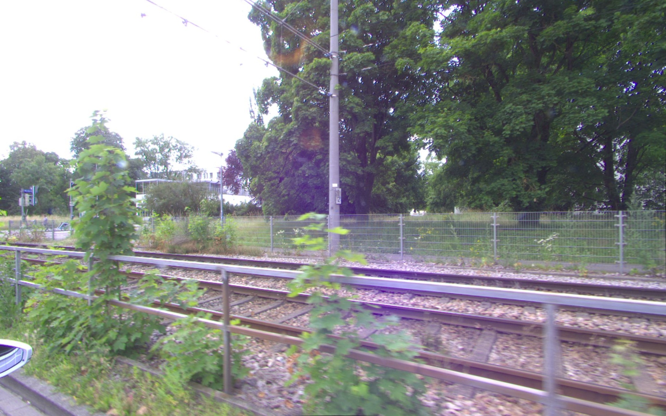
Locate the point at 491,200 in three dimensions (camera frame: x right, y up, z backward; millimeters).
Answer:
(5827, 499, -12528)

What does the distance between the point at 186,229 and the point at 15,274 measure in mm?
10648

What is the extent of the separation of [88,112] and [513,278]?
8.18m

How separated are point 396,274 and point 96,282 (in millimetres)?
7077

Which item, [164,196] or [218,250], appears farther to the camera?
[164,196]

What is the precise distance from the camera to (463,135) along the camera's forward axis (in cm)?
1167

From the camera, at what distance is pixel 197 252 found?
1373 centimetres

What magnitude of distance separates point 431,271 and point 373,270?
1.56m

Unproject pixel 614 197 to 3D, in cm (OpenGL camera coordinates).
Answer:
(2268, 133, -2751)

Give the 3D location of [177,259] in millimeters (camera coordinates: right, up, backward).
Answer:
(-5685, -1563, -12395)

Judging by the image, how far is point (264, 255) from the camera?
12.5 m

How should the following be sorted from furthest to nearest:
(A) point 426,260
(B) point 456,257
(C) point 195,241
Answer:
(C) point 195,241 → (B) point 456,257 → (A) point 426,260

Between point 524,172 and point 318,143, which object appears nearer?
point 524,172

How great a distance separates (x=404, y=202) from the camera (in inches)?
1741

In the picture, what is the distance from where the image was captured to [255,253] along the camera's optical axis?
12418 millimetres

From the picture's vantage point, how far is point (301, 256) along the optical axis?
11.9 metres

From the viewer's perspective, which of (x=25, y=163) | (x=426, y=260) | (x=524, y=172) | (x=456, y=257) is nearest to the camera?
(x=426, y=260)

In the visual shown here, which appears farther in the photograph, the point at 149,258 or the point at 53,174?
the point at 53,174

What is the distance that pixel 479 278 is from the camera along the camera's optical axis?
7.14 metres

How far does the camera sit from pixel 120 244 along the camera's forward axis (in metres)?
3.39

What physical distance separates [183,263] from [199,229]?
103 inches

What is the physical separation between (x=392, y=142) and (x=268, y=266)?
333 inches

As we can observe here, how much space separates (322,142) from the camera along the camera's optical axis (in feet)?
49.3
